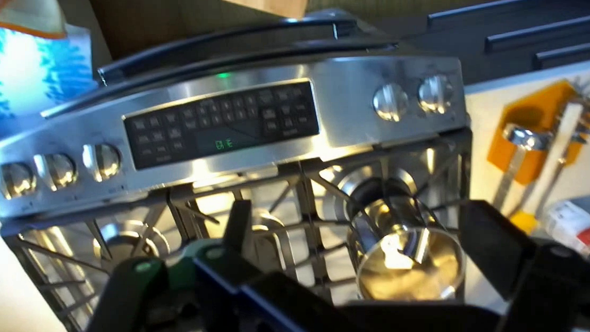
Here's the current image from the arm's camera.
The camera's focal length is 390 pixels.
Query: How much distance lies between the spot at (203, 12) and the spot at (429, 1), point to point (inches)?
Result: 26.7 inches
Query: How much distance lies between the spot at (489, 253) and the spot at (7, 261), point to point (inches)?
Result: 30.0 inches
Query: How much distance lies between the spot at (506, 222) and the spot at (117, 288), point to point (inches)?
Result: 5.0 inches
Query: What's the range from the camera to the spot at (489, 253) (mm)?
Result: 141 millimetres
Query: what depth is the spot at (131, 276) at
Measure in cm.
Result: 10.3 centimetres
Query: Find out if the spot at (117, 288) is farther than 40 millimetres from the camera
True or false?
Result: true
